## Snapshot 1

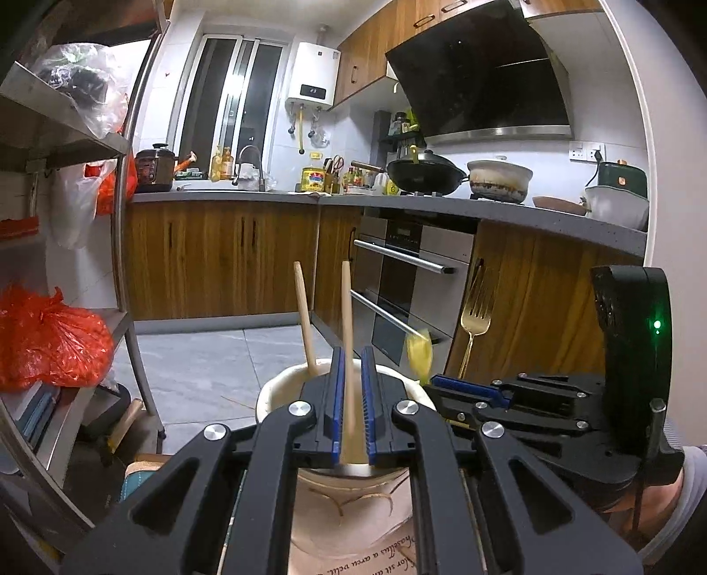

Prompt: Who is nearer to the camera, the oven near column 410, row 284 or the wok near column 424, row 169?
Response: The oven

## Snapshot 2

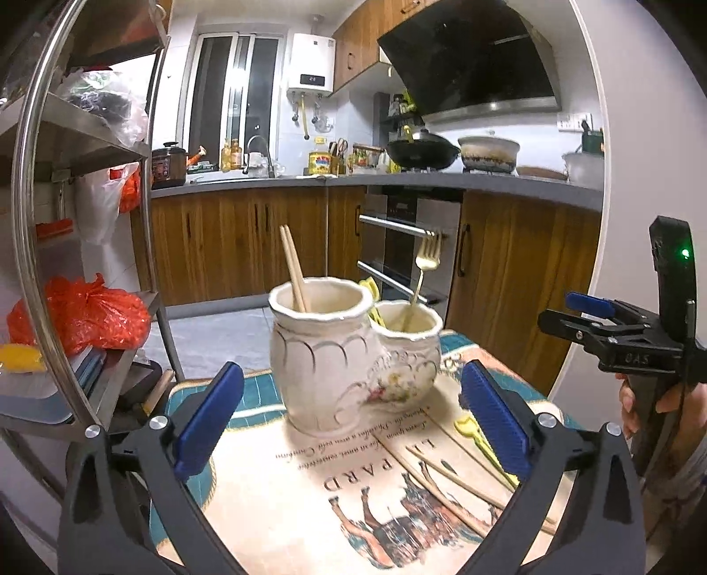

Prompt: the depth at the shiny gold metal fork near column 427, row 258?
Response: About 31.2 cm

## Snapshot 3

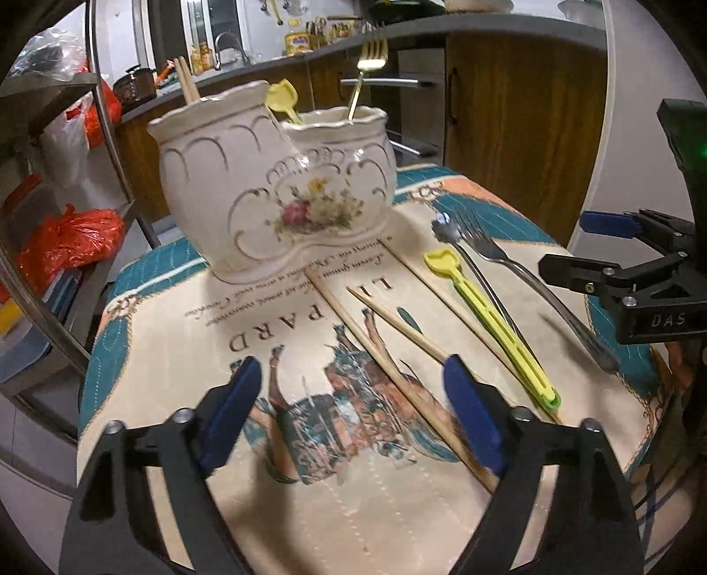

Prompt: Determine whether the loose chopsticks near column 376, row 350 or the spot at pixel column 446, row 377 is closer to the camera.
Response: The spot at pixel column 446, row 377

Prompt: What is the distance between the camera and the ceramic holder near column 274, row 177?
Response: About 14.9 cm

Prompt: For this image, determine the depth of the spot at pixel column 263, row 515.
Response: About 8.5 cm

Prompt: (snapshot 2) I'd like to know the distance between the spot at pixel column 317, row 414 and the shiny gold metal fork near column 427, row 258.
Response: About 21.1 cm

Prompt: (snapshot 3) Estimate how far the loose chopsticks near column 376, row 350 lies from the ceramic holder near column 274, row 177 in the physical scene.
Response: About 11.6 cm

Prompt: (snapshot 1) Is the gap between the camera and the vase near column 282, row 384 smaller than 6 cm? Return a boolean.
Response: False

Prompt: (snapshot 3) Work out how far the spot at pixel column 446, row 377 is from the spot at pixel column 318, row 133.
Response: About 15.5 cm

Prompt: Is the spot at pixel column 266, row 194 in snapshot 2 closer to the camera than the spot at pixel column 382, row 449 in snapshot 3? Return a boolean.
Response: False

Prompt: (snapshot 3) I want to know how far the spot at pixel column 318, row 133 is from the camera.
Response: About 15.0 cm

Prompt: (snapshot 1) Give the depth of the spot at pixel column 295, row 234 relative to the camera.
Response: About 149.9 cm

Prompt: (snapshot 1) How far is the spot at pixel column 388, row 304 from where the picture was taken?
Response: About 97.5 cm

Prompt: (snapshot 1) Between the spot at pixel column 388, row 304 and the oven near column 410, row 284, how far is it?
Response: About 14.6 cm

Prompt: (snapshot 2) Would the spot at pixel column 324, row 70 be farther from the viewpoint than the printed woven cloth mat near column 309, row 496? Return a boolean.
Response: True

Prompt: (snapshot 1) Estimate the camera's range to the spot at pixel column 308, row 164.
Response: About 183.0 cm

